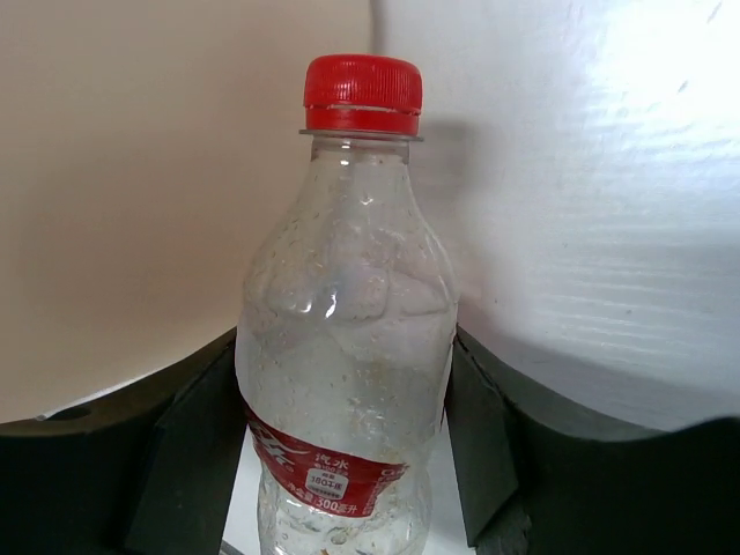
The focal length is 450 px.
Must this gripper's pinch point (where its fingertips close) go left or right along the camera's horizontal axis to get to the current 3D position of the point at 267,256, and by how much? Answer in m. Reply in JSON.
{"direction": "left", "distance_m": 0.018}

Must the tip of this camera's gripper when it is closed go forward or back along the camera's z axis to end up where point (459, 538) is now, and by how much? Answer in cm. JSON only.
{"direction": "forward", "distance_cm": 3.1}

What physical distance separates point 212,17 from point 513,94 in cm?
8.8

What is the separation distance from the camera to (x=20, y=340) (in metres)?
0.11

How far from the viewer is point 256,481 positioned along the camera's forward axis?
260mm

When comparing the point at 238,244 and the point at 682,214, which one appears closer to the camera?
the point at 682,214

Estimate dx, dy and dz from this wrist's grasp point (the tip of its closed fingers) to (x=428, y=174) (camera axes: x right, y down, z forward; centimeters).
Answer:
(2.7, -5.6, 1.1)

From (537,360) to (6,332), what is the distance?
0.15 meters

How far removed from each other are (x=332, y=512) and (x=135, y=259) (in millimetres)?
85

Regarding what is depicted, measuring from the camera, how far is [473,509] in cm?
10.7

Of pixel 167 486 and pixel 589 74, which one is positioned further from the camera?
pixel 589 74

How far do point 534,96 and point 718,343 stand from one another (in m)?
0.09

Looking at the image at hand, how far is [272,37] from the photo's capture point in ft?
0.42

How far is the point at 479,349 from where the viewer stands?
0.12 metres

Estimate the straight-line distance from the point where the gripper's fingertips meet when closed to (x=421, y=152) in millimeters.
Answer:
69

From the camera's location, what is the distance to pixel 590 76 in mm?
126

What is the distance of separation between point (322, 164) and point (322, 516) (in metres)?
0.09

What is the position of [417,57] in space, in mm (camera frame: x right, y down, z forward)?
(16, -78, 155)

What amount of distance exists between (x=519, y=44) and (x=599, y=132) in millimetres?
36

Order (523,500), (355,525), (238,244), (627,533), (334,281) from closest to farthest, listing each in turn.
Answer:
(627,533) → (523,500) → (334,281) → (355,525) → (238,244)

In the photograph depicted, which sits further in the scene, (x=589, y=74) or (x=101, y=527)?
(x=589, y=74)

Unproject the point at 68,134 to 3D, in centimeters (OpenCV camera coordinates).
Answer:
(-6.6, -3.3, 9.7)

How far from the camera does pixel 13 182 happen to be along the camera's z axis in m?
0.09

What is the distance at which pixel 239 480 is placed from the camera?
10.56 inches

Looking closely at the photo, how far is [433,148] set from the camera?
0.16 m

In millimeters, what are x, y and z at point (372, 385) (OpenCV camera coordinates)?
(1, 23, 104)

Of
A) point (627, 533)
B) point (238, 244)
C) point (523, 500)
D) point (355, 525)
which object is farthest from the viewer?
point (238, 244)
